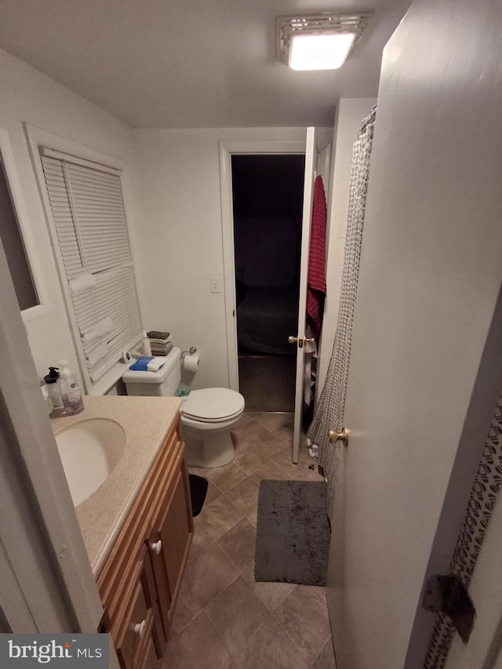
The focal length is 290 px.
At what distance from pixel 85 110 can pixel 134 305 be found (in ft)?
3.68

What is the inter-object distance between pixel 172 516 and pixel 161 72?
186 cm

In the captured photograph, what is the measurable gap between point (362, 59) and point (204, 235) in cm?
132

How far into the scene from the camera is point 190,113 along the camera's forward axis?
5.57 ft

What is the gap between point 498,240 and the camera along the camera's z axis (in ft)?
1.08

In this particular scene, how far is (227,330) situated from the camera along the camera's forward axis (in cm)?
236

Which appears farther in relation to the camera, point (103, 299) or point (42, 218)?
point (103, 299)

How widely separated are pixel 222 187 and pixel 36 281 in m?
1.35

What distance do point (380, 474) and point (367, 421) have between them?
0.14 metres

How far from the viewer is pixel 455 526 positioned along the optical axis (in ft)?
1.41

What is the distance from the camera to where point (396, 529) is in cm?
58

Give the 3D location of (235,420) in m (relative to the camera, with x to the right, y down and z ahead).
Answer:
(-0.10, 0.57, 1.93)

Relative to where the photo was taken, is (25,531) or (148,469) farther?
(148,469)

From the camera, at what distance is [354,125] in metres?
1.58

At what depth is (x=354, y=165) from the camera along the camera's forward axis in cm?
141

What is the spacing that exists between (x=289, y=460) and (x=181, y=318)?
1362mm

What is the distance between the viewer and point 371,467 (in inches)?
29.0

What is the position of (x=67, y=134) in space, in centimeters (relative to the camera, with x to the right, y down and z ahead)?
(-86, -94, 137)

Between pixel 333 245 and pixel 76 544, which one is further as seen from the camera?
pixel 333 245

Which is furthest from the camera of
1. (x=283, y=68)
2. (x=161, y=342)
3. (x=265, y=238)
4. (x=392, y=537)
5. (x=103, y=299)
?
(x=265, y=238)

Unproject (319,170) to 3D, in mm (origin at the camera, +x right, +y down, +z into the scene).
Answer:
(472, -1129, 2006)

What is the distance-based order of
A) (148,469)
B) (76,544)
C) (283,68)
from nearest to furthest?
1. (76,544)
2. (148,469)
3. (283,68)

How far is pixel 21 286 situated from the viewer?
1228 millimetres
